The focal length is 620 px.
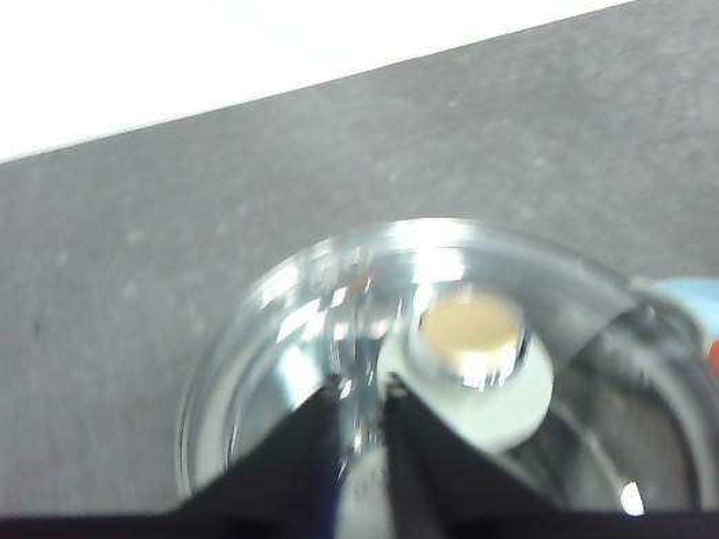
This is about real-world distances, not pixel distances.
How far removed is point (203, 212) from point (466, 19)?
0.48 m

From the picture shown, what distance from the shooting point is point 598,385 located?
0.33 meters

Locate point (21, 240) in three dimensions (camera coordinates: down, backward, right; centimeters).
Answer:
(-2.7, -59.0, -31.6)

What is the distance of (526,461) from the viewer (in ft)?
1.12

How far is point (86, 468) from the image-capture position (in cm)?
41.5

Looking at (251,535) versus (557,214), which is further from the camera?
(557,214)

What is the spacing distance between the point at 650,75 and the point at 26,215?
0.74m

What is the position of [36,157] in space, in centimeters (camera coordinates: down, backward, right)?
(-12.3, -69.3, -35.5)

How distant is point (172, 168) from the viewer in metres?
0.67

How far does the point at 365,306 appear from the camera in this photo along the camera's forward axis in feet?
1.10

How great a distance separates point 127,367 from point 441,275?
0.874ft

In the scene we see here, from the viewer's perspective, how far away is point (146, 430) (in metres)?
0.43

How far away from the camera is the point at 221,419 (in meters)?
0.29

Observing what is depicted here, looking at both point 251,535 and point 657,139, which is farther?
point 657,139

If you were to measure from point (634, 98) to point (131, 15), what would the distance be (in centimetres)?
57.8

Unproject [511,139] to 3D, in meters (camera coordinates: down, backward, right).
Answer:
(-0.144, -0.696, 0.170)

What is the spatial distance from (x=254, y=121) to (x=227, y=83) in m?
0.06

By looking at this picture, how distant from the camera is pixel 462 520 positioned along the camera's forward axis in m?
0.07

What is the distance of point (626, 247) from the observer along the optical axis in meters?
0.56

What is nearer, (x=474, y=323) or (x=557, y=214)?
(x=474, y=323)

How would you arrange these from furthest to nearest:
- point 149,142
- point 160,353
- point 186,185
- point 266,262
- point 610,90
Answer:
point 610,90 → point 149,142 → point 186,185 → point 266,262 → point 160,353

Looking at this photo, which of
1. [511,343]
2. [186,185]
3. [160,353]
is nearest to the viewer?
[511,343]

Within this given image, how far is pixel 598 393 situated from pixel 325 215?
33.5cm
